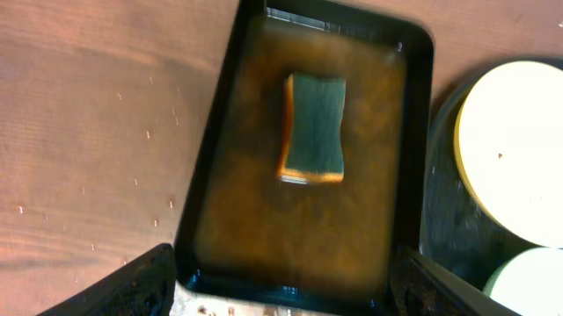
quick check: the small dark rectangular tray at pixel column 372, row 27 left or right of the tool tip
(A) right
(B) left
(A) right
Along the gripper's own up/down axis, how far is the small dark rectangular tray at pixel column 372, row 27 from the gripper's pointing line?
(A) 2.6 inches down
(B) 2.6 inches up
(B) 2.6 inches up
